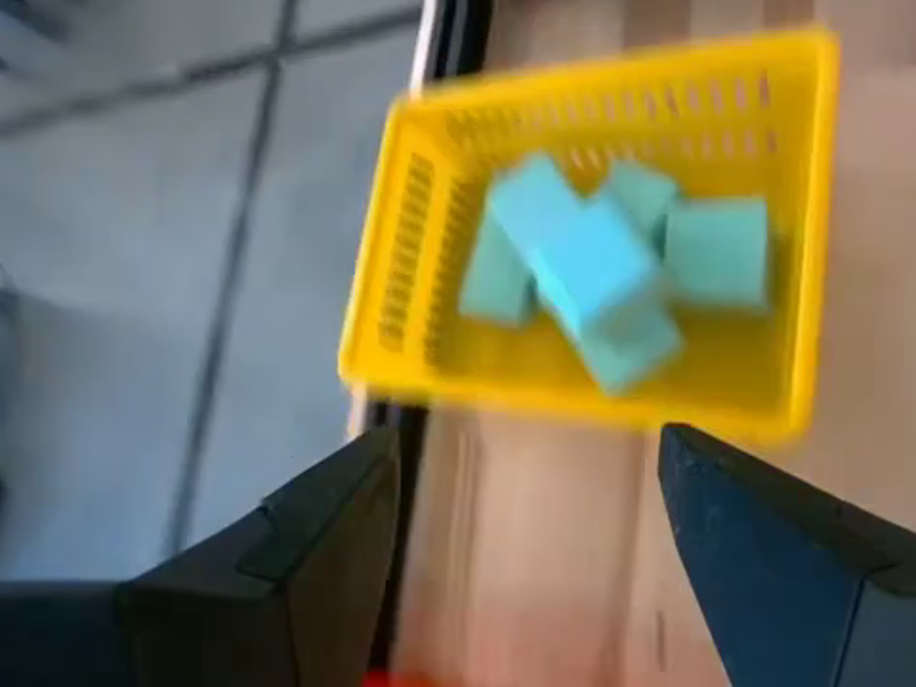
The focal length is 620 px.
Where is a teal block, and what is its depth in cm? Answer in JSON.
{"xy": [716, 245], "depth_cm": 19.6}
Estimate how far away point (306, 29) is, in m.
1.824
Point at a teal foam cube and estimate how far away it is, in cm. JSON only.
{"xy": [623, 353], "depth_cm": 20.1}
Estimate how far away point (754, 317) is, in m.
0.203
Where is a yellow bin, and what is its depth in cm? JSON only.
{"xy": [712, 111], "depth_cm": 19.9}
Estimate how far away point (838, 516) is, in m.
0.070
